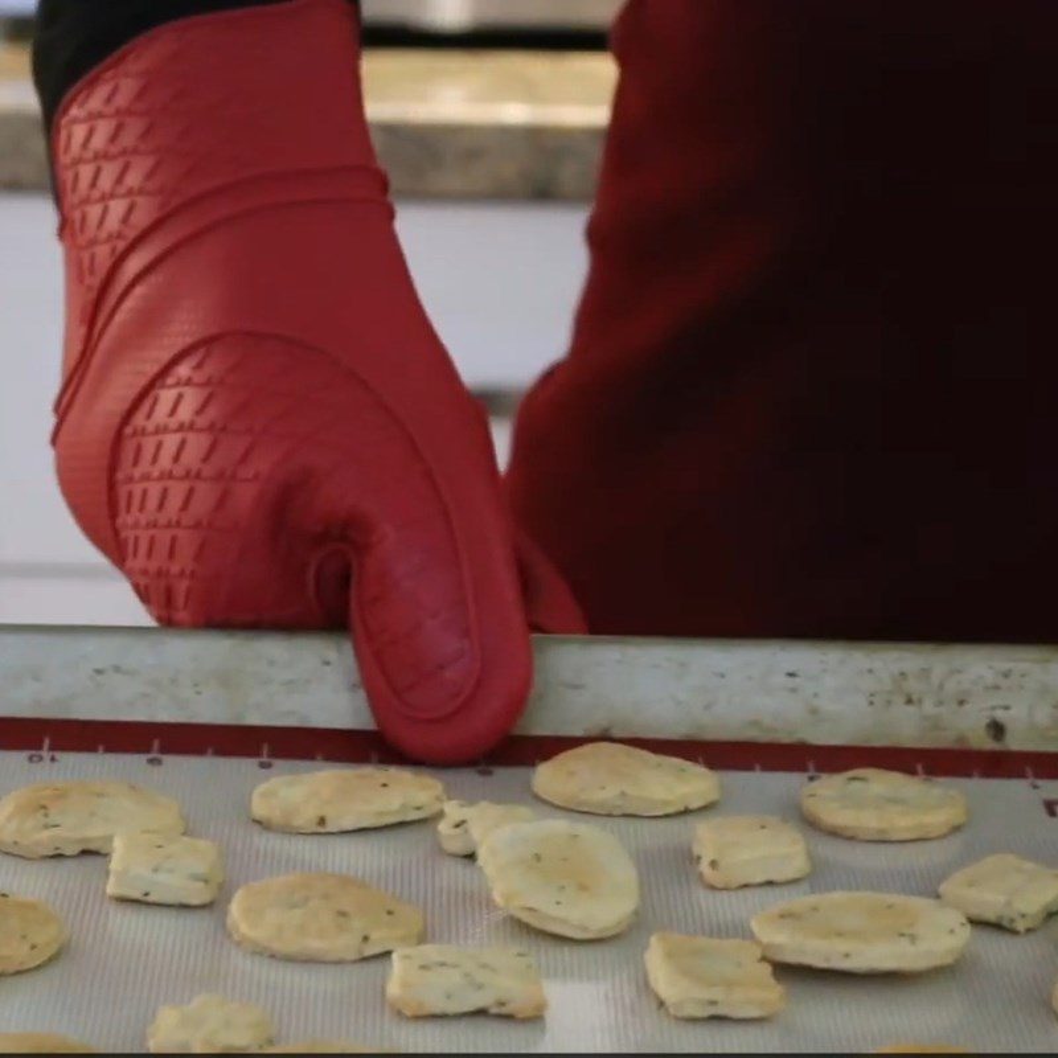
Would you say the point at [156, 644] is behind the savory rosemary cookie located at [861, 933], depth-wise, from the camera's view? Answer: yep
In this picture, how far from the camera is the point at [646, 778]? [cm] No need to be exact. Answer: 76 cm
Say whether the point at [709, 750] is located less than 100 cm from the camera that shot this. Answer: yep
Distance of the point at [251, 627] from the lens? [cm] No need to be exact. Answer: 82 cm
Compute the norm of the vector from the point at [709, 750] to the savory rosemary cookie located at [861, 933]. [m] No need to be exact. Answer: 0.11 m
